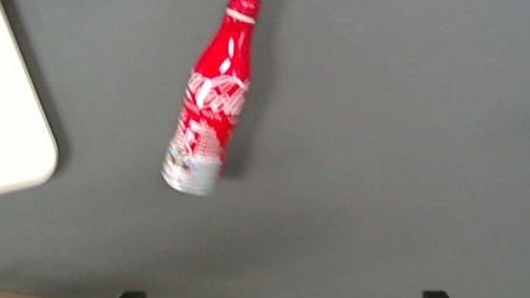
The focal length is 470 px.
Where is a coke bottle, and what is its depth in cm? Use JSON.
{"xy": [215, 91], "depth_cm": 40.4}
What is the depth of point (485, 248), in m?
0.487
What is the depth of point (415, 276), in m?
0.496
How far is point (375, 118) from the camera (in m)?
0.453
